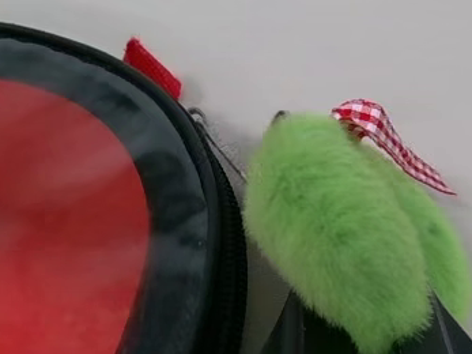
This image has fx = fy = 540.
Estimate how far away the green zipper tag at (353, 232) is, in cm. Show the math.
Actual span ≈ 3.2 cm
Endpoints: (258, 146), (430, 303)
Span in the image = √((430 - 258)² + (303 - 146)²) = 233 px
Distance = focal length × actual span / span in the image = 540 × 3.2 / 233 = 7.4 cm
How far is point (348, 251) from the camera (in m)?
0.067
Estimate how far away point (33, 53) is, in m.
0.141
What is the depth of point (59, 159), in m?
0.130
